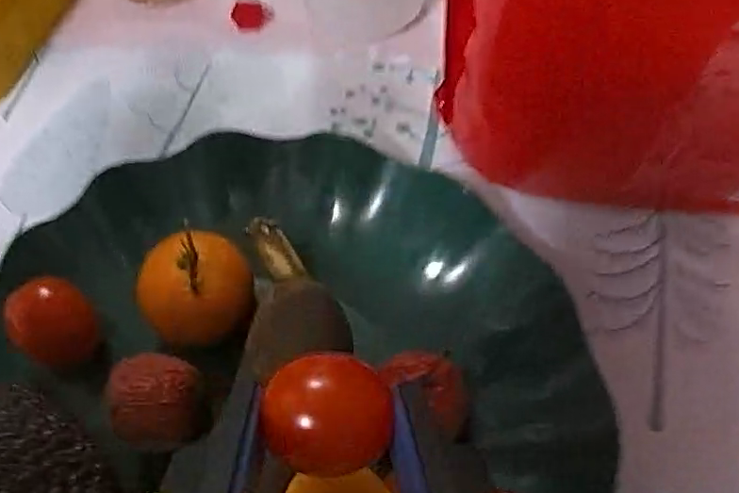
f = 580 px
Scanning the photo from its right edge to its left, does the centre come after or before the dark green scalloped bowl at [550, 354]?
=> after
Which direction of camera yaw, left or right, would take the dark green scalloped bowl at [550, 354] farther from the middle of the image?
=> left
